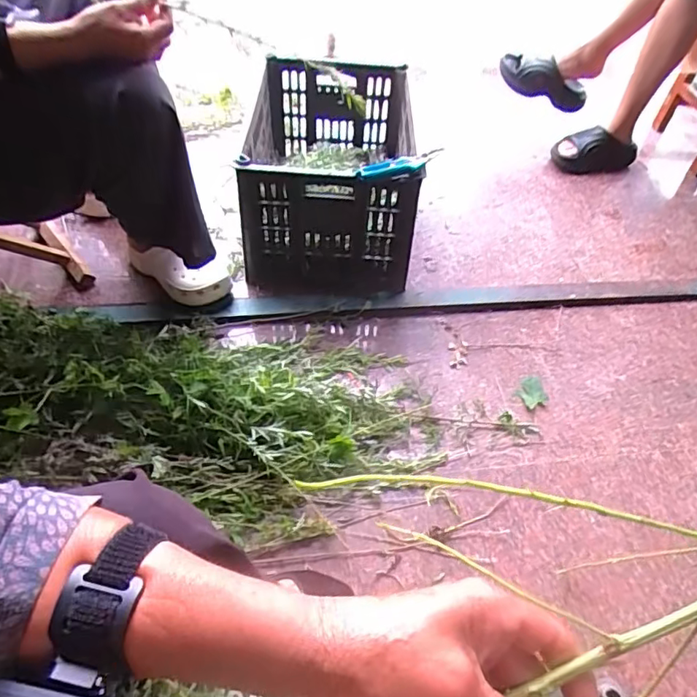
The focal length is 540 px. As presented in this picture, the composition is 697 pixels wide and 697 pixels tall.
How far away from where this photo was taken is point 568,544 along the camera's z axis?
0.83m

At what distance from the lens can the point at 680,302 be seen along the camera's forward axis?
1.16 meters

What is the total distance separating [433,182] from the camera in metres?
1.24

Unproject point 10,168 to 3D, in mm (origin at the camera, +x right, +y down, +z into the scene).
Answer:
(-453, -241, 739)

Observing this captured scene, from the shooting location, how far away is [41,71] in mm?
631

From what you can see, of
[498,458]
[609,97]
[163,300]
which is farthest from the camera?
[609,97]

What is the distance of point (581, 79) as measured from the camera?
4.467 feet

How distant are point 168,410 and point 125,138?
38.5cm

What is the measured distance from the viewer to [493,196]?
1.30 m

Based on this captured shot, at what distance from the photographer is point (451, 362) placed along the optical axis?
1033mm

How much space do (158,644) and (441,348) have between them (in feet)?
2.81

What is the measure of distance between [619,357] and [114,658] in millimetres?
1044

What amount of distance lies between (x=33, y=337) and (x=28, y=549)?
0.74 metres

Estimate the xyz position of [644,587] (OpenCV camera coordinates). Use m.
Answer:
(0.438, 0.354, 0.794)

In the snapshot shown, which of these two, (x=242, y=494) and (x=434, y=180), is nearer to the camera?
(x=242, y=494)

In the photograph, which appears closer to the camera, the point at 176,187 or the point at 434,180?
the point at 176,187

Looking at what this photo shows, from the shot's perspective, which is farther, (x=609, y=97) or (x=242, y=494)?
(x=609, y=97)

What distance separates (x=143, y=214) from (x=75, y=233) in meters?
0.41

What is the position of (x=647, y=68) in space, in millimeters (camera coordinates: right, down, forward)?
(710, -664, 1295)

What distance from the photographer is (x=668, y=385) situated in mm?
1030

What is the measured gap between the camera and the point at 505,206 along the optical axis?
1.29 meters

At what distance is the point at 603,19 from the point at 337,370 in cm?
181.9

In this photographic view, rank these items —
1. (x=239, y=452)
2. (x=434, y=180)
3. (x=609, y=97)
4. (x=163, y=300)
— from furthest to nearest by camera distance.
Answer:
(x=609, y=97)
(x=434, y=180)
(x=163, y=300)
(x=239, y=452)
